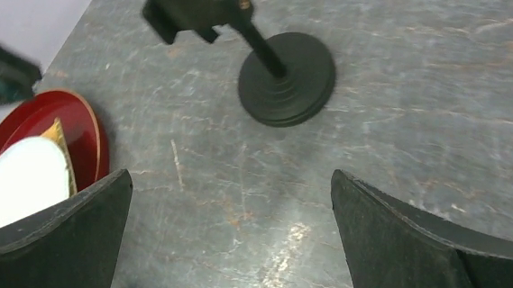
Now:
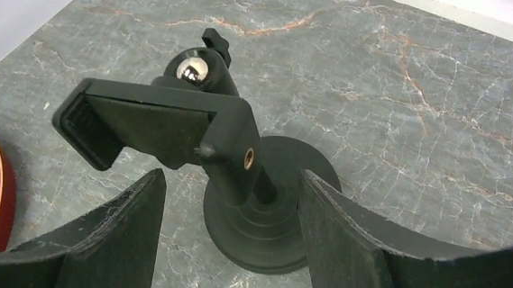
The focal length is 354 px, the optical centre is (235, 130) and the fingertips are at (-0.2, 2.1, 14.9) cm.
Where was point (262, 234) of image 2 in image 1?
[282, 97]
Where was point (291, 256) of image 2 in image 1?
[305, 104]
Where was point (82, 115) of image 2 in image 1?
[154, 10]
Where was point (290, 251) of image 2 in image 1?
[303, 101]
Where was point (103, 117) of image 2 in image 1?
[165, 10]
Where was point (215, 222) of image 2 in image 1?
[248, 102]
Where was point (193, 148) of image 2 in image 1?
[214, 1]
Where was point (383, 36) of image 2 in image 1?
out of view
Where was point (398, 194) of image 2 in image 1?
[373, 50]
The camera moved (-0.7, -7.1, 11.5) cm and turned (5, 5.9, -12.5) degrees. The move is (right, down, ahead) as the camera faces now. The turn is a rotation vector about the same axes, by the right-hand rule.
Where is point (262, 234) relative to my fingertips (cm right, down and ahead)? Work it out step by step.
Same point in image 1: (282, 97)
Lens distortion: small
With the camera's turn undone = (282, 97) rotated by (-5, -5.9, 12.5) degrees = (248, 135)
Shift in y = 135 - 234 = -99 px
Pixels from centre = 135 - 130 = 5 px
Depth = (focal length * move down - pixels from centre * move ahead) / shift = (354 * (-7.1) - 5 * 11.5) / (-99) = (-2513.4 - 57.5) / (-99) = -2570.9 / (-99) = 26.0 cm
Right of the camera = (x - centre x) * depth / focal length = (262 - 235) * 26.0 / 354 = 2.0 cm
Down from the camera = (y - centre y) * depth / focal length = (234 - 130) * 26.0 / 354 = 7.6 cm
From the fingertips = (right, down, depth) - fingertips = (2.0, 7.6, 26.0) - (-0.2, 2.1, 14.9) = (2.2, 5.5, 11.1) cm
If I closed now, would that point be between the fingertips? no
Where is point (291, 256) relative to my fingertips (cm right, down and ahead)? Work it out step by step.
Same point in image 1: (305, 104)
Lens distortion: small
With the camera's turn undone = (305, 104) rotated by (-5, -5.9, 12.5) degrees = (269, 146)
Shift in y = 146 - 256 = -110 px
Pixels from centre = 146 - 130 = 16 px
Depth = (focal length * move down - pixels from centre * move ahead) / shift = (354 * (-7.1) - 16 * 11.5) / (-110) = (-2513.4 - 184) / (-110) = -2697.4 / (-110) = 24.5 cm
Right of the camera = (x - centre x) * depth / focal length = (291 - 235) * 24.5 / 354 = 3.9 cm
Down from the camera = (y - centre y) * depth / focal length = (256 - 130) * 24.5 / 354 = 8.7 cm
From the fingertips = (right, down, depth) - fingertips = (3.9, 8.7, 24.5) - (-0.2, 2.1, 14.9) = (4.1, 6.6, 9.6) cm
If I closed now, would that point be between the fingertips? no
